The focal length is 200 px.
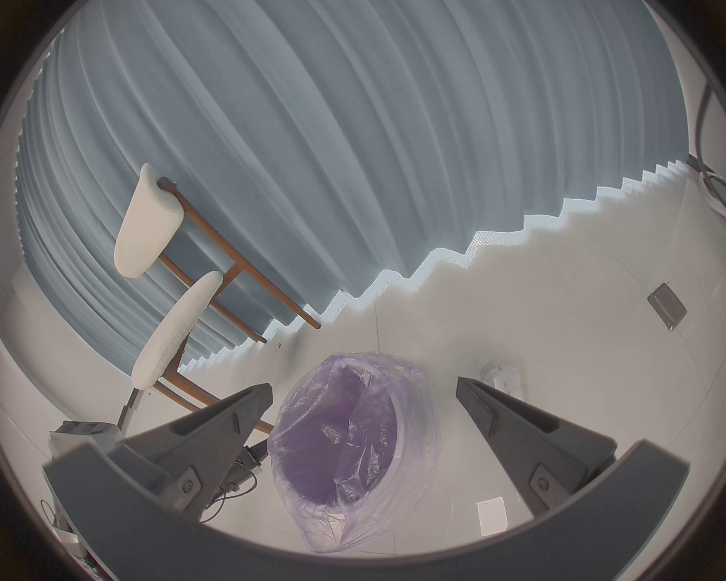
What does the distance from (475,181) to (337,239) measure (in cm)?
47.9

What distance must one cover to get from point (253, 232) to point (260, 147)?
0.839ft

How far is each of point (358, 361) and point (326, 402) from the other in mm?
95

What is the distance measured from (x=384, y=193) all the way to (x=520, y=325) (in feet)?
1.64

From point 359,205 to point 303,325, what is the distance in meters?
0.57

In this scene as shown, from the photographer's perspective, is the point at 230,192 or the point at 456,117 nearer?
the point at 456,117

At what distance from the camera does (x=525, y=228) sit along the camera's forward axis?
591mm

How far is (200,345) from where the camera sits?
1.05m

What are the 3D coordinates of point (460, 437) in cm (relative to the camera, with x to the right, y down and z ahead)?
(20.3, 30.7, 33.8)

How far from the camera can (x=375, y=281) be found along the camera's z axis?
78.4cm

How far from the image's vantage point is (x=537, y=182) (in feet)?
1.55

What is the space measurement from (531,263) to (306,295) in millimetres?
784

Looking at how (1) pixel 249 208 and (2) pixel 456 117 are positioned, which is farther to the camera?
(1) pixel 249 208

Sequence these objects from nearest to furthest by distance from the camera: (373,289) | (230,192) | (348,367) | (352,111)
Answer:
(348,367)
(352,111)
(230,192)
(373,289)

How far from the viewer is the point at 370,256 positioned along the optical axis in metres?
0.73

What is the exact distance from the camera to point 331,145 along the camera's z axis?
1.424 feet

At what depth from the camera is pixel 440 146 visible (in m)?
0.42

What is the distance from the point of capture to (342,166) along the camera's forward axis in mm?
481

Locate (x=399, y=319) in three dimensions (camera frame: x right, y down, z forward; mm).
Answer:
(118, 93, 637)

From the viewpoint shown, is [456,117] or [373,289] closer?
[456,117]

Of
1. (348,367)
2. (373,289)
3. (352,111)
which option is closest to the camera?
(348,367)

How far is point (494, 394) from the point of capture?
0.07m

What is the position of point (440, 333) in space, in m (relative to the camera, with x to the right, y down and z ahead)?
(0.215, 0.119, 0.534)
